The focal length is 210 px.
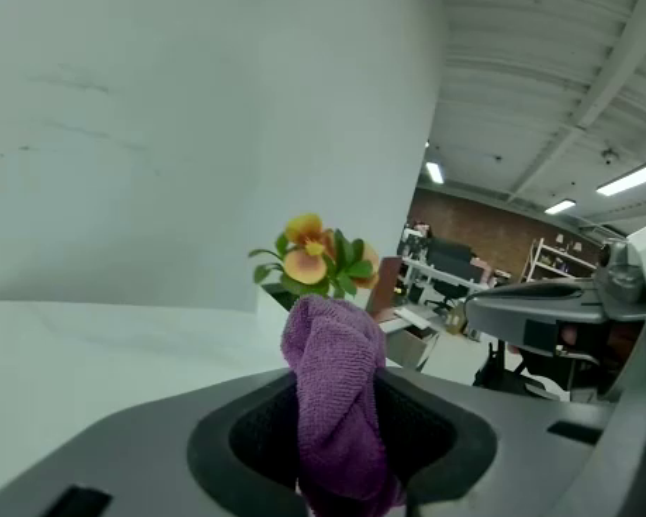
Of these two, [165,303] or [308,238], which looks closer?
[308,238]

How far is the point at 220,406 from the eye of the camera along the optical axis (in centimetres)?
5.7

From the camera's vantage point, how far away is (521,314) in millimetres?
97

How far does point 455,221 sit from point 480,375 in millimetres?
3914

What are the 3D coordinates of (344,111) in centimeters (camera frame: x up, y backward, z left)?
(41.7, -53.7, -5.5)

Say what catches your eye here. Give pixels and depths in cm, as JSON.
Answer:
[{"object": "cloth", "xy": [337, 410], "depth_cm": 6.9}]

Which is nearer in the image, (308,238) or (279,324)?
(308,238)

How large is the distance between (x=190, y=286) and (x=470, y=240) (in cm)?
495.8

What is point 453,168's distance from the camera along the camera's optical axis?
3.79 metres

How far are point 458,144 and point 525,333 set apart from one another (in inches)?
155.53

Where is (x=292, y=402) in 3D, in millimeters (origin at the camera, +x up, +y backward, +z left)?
(-56, -74, 13)

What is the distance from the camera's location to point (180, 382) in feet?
0.50

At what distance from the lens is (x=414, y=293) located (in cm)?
343.3

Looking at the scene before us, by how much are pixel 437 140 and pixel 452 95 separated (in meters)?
1.26

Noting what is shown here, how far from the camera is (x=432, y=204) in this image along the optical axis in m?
4.37

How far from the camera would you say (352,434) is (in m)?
0.07

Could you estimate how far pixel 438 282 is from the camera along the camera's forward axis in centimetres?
304.4

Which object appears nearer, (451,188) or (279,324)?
(279,324)
